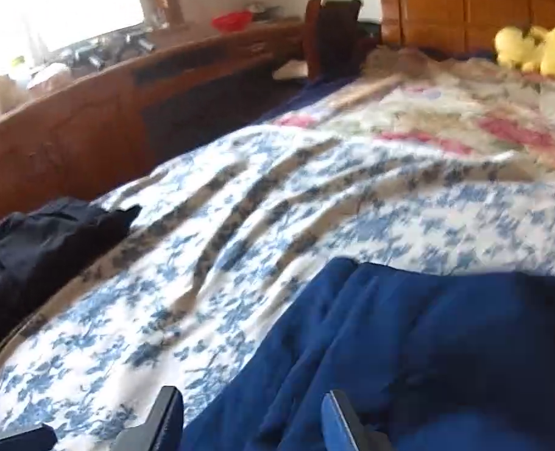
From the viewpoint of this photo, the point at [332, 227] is 0.494 meters away.
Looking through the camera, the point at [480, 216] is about 0.483 meters away.
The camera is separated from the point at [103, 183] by 1.116 meters.
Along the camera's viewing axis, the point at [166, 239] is 0.525 meters out.
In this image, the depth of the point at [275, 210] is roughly 0.532 meters.
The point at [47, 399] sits 0.278 meters from the camera.
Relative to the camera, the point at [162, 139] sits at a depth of 1.290 meters.
